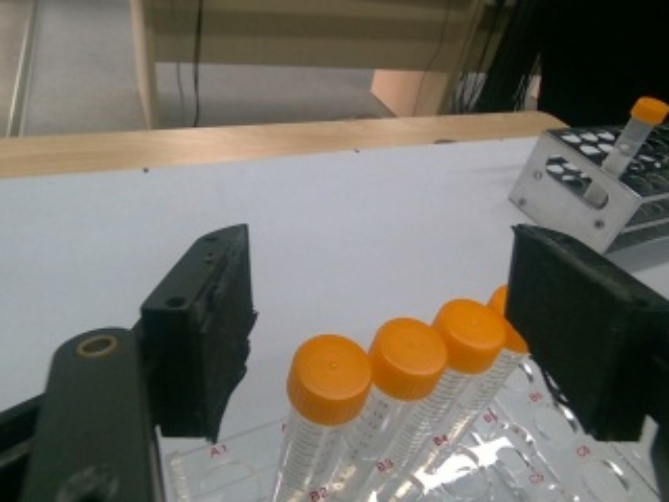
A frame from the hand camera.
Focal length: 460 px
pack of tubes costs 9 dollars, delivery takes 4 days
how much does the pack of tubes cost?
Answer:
9 dollars
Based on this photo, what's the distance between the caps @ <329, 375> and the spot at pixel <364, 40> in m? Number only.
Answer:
1.671
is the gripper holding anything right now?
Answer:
no, it doesn't seem to be
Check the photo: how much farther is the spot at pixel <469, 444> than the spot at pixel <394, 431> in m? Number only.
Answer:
0.096
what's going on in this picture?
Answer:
a black gripper is open over some orange-capped tubes in a clear rack on a white tabletop, with a metal rack holding another tube off to the right.
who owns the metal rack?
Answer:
can't tell from the photo
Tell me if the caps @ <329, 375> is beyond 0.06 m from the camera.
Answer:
yes
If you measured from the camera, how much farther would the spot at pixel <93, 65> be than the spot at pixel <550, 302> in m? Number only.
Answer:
2.001
